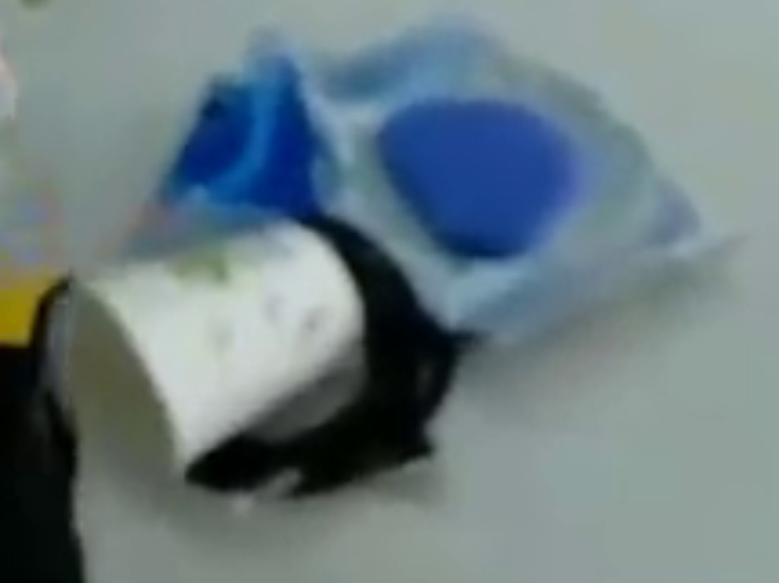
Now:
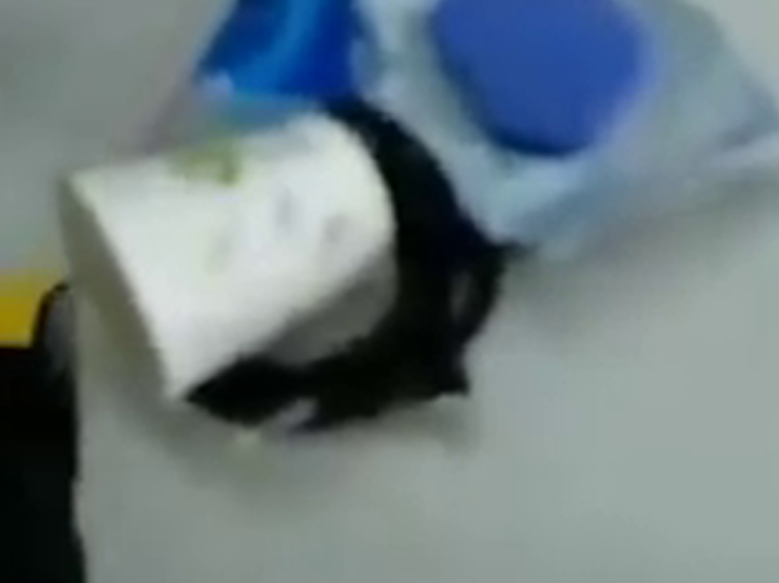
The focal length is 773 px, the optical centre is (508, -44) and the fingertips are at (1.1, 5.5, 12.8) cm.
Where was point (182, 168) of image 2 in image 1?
[180, 271]
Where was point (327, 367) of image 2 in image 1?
[307, 441]
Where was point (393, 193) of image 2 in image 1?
[361, 290]
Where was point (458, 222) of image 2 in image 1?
[418, 315]
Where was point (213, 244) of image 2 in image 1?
[214, 336]
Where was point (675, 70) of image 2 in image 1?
[603, 182]
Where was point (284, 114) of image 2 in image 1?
[260, 222]
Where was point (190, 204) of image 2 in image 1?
[191, 302]
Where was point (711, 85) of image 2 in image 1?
[636, 193]
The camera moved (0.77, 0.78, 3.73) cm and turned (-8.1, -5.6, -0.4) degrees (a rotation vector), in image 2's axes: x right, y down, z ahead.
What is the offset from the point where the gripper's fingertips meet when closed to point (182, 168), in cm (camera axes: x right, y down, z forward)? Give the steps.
Same point in image 1: (180, 271)
Lens distortion: too large to triangulate
Estimated depth ≈ 18.2 cm
Right of the camera ≈ -8.4 cm
Down from the camera ≈ 5.5 cm
From the fingertips = (right, down, depth) − fingertips = (-8.4, 5.5, 18.2) − (1.1, 5.5, 12.8) = (-9.5, 0.0, 5.4) cm
Between the fingers? no
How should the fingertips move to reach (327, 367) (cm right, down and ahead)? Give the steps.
Same point in image 1: (307, 441)
Lens distortion: too large to triangulate
Estimated depth ≈ 18.0 cm
Right of the camera ≈ -4.8 cm
Down from the camera ≈ 10.9 cm
From the fingertips = (right, down, depth) − fingertips = (-4.8, 10.9, 18.0) − (1.1, 5.5, 12.8) = (-5.9, 5.4, 5.2) cm
Between the fingers? no
